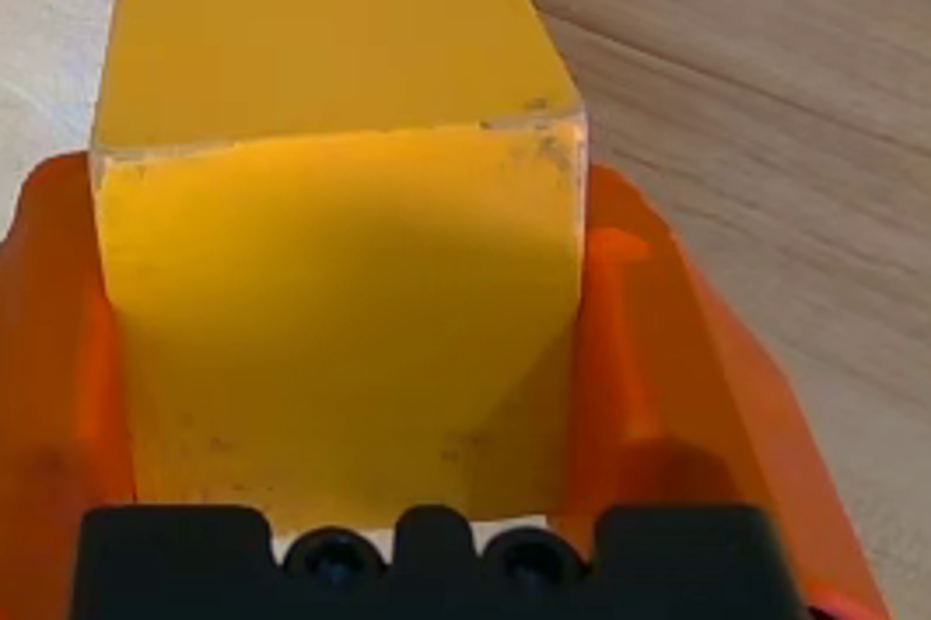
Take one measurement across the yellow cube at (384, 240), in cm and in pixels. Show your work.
True size: about 4.0 cm
Endpoints: (102, 259), (581, 228)
Size in the image = sqrt((581 - 102)^2 + (259 - 228)^2) = 480 px
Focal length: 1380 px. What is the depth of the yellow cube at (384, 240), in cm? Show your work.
Depth = focal length * true size / size in the image = 1380 * 4.0 / 480 = 11.5 cm
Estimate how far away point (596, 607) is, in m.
0.075
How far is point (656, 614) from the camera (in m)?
0.074
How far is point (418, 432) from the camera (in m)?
0.123
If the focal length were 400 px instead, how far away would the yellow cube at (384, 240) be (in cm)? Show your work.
Depth = focal length * true size / size in the image = 400 * 4.0 / 480 = 3.3 cm
